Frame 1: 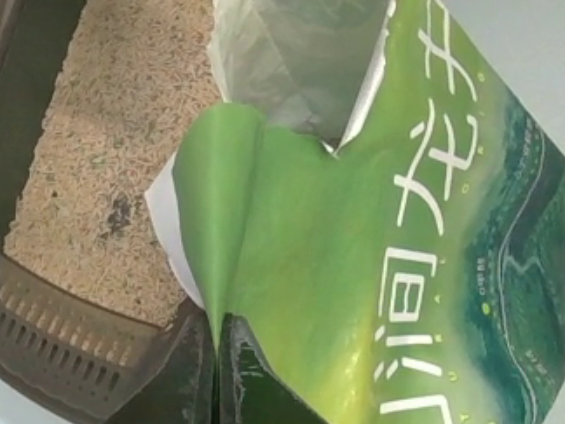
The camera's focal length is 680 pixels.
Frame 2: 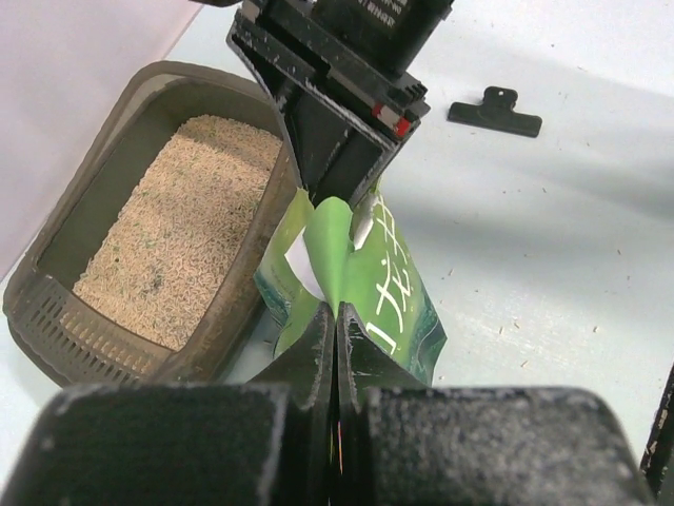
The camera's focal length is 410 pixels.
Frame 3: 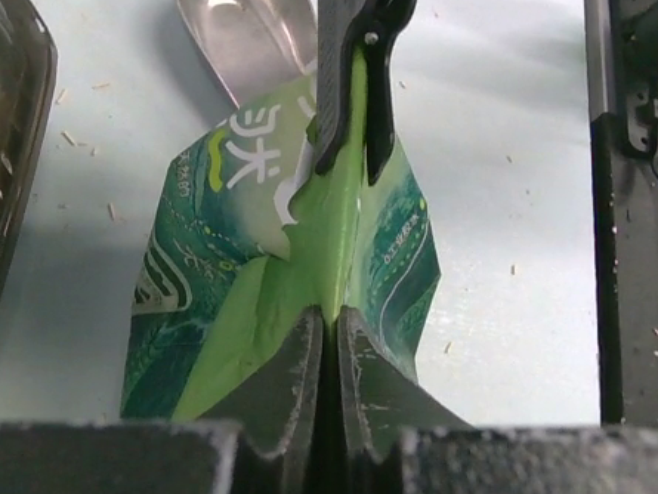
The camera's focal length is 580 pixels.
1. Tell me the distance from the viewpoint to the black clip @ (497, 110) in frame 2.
0.461 meters
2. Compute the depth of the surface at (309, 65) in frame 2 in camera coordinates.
0.198 meters
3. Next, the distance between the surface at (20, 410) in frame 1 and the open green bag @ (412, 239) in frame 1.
0.417 meters
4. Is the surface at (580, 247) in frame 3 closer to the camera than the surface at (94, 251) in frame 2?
yes
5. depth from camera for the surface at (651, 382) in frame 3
0.382 meters
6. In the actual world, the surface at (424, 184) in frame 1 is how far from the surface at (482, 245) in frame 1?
0.050 meters
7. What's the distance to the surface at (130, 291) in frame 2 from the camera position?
0.473 meters
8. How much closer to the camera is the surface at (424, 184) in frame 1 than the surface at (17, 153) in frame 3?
0.044 meters
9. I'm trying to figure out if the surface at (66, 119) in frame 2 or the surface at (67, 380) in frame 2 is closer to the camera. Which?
the surface at (67, 380) in frame 2
